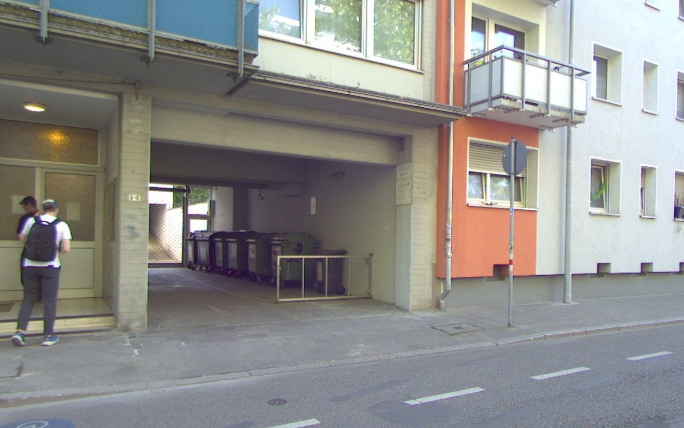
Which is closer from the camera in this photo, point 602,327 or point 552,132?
point 602,327

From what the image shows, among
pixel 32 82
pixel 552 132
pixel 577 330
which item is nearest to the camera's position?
pixel 32 82

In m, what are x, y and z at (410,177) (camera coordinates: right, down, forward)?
(1.36, -0.69, 10.06)

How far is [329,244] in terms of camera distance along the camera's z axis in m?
12.4

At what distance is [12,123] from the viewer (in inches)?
355

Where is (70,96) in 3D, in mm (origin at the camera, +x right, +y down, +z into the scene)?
(-4067, -1686, 7828)

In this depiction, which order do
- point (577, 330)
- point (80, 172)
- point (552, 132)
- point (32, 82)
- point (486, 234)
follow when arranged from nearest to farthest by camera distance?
point (32, 82) → point (577, 330) → point (80, 172) → point (486, 234) → point (552, 132)

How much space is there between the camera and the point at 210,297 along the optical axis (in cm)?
1049

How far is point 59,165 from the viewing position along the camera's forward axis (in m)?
9.32

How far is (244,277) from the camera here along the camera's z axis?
1510cm

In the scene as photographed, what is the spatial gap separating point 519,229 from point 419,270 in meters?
2.80

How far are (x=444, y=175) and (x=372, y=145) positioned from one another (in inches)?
61.1

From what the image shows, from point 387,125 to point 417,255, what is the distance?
8.26ft

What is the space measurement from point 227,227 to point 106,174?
10709 millimetres

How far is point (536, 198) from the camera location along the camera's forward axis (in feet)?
38.1

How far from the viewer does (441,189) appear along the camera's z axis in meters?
10.2

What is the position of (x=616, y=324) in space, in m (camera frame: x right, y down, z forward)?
(5.11, 1.97, 9.29)

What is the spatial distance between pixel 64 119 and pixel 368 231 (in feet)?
20.8

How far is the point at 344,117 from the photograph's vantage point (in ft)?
31.0

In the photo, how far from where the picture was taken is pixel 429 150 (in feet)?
33.8

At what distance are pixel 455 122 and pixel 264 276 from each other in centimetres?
786

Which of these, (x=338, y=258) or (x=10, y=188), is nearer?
(x=10, y=188)

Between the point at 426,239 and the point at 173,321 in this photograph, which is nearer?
the point at 173,321
